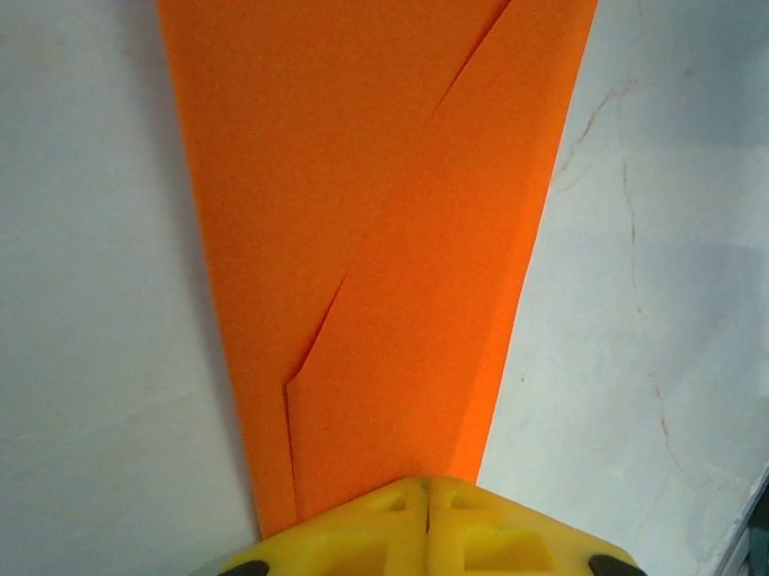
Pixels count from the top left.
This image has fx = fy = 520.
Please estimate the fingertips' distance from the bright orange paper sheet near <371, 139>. 6.3 centimetres away.
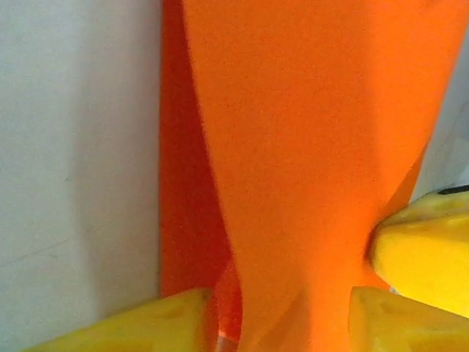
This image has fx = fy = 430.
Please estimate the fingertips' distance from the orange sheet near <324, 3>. 6.5 centimetres away.
